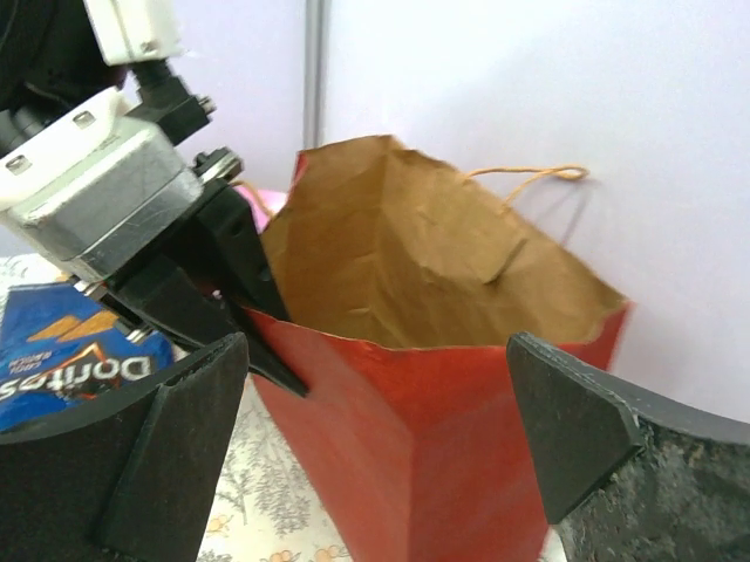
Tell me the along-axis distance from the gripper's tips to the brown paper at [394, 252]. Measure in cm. 23.4 centimetres
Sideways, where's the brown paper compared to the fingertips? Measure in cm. Right 1.5 centimetres
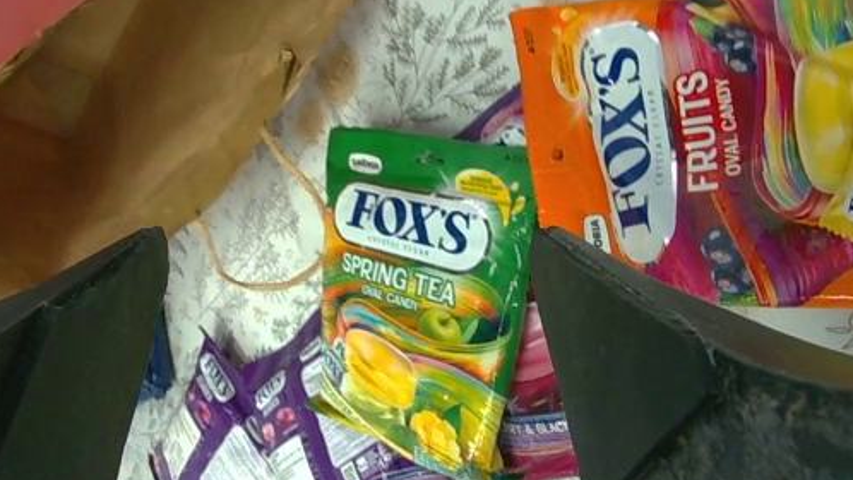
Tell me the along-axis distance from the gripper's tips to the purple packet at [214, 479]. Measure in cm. 4.7 centimetres
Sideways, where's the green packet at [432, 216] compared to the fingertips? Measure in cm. Right 3.8 centimetres
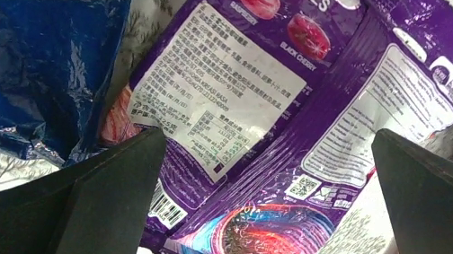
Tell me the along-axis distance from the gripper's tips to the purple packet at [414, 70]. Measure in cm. 1.7 centimetres
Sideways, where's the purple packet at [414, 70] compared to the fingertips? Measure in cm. Right 6.0 centimetres
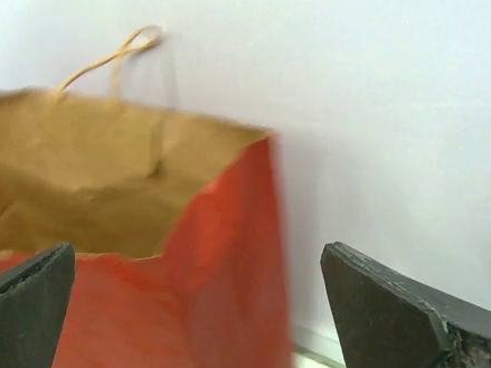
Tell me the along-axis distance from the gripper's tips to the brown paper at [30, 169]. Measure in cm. 20.2 centimetres
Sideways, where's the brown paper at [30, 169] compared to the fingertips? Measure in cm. Left 15.8 centimetres
